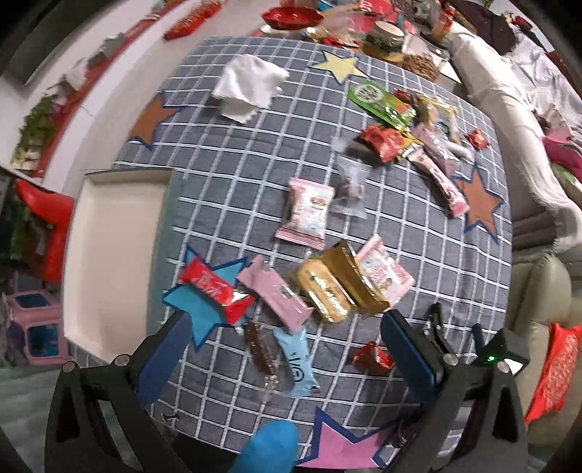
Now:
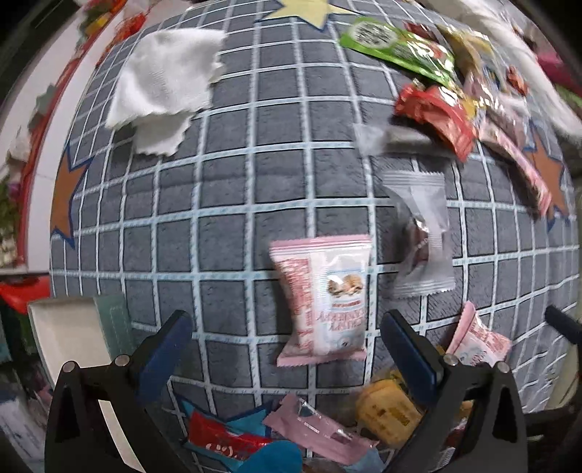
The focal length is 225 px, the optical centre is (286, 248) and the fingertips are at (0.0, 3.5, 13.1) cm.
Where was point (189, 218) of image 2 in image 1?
[241, 153]
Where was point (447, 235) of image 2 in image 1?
[363, 190]
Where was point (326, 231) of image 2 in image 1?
[304, 175]
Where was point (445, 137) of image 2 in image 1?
[378, 151]
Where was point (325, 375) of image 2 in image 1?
[284, 246]
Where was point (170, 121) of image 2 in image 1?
[246, 107]
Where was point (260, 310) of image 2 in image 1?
[263, 200]
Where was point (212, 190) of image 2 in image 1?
[257, 145]
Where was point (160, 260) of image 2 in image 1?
[218, 168]
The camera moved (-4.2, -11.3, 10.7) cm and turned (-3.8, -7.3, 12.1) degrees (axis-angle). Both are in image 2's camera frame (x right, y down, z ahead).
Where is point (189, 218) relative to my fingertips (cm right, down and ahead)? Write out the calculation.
In image 1: (241, 153)
Lens distortion: too large to triangulate
Estimated depth ≈ 21.0 cm
Right of the camera ≈ -9.8 cm
Down from the camera ≈ -3.0 cm
Offset = (right, down, depth) - fingertips = (-9.8, -3.0, 21.0) - (0.0, 3.5, 13.1) = (-9.8, -6.5, 7.9) cm
Would the fingertips close on that exact spot? no
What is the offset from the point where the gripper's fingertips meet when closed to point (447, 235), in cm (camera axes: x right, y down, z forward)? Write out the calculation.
In image 1: (363, 190)
Lens distortion: too large to triangulate
Estimated depth ≈ 15.8 cm
Right of the camera ≈ 14.0 cm
Down from the camera ≈ -1.1 cm
Offset = (right, down, depth) - fingertips = (14.0, -1.1, 15.8) - (0.0, 3.5, 13.1) = (14.0, -4.6, 2.7) cm
Would the fingertips close on that exact spot? no
